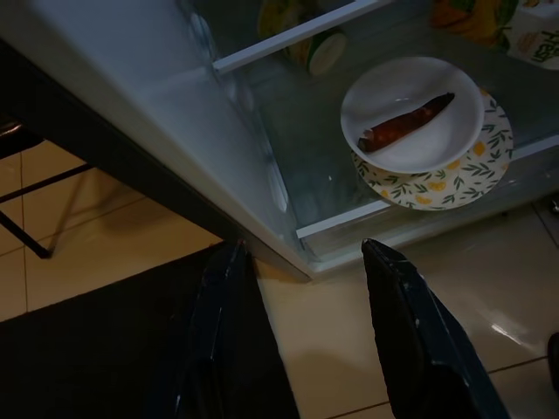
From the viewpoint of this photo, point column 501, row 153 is 12 in away.
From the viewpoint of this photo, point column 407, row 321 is 3 in away.
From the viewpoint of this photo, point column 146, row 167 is 5 in away.
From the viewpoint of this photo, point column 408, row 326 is 3 in away.
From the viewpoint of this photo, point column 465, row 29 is 13 in away.
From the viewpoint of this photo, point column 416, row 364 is 3 in away.
